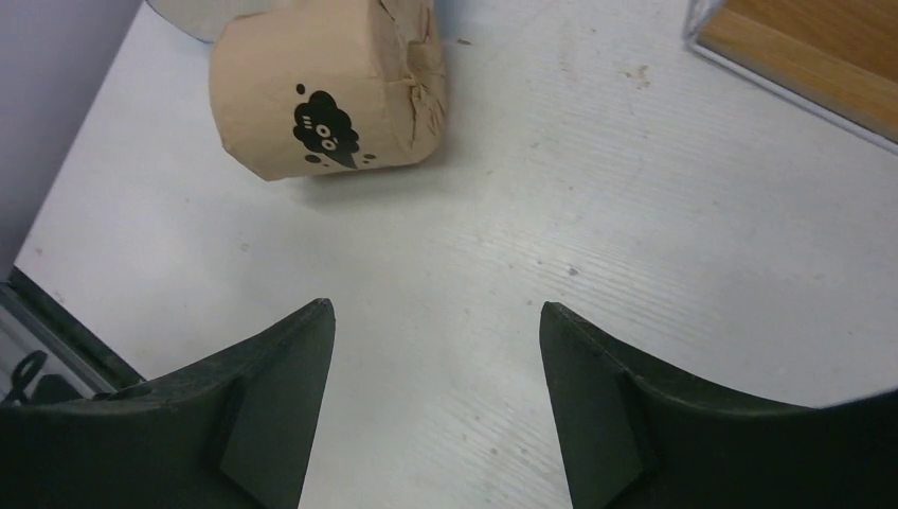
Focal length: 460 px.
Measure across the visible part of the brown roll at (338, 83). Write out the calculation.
Actual size ≈ 14.3 cm
Edges: (211, 98), (443, 71)
Size in the image = √((443 − 211)² + (98 − 71)²) = 234 px
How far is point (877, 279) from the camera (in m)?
0.219
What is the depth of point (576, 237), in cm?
27.6
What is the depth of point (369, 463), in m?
0.296
